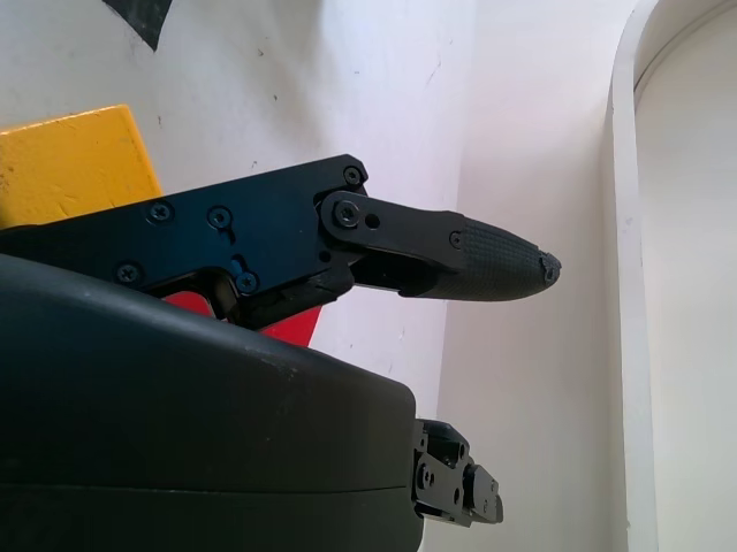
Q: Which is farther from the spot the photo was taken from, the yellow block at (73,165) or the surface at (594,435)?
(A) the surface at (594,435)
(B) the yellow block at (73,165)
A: A
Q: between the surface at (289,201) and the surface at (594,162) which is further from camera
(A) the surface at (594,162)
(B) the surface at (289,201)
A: A
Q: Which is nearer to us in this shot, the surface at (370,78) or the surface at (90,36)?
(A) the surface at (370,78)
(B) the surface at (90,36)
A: B
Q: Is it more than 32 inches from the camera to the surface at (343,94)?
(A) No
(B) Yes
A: A
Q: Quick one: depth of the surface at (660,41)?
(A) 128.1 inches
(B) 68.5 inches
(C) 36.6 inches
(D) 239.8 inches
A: C
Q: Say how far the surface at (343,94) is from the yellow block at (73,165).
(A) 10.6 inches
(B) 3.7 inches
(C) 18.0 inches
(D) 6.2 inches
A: A
